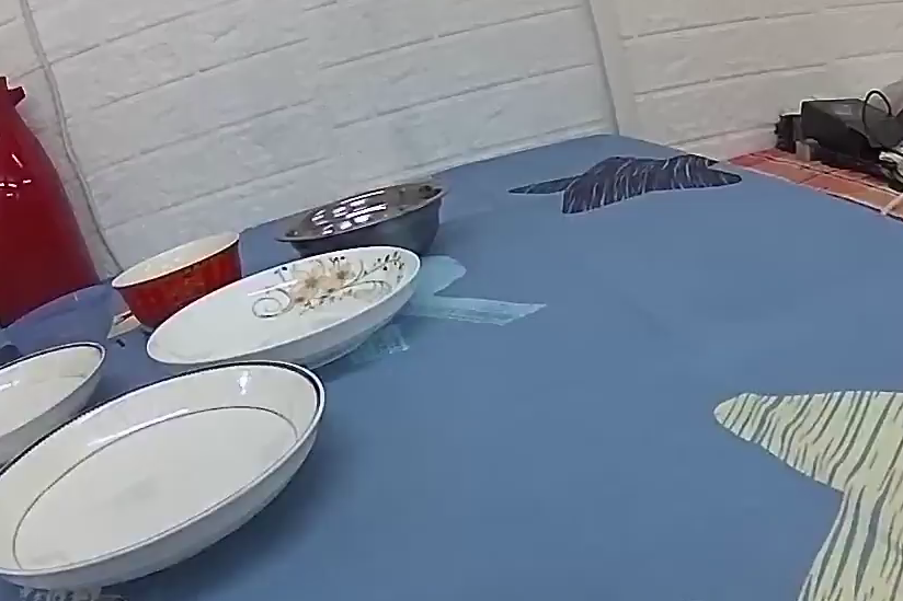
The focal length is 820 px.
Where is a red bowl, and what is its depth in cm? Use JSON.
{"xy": [180, 276], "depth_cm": 58.7}
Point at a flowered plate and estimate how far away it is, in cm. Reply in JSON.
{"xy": [282, 302], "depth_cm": 58.0}
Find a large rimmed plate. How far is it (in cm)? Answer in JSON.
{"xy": [149, 470], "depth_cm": 38.7}
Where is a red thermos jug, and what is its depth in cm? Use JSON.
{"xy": [0, 199], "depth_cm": 84.1}
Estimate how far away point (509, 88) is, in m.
0.970
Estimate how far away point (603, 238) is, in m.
0.558
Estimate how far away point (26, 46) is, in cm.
87.4
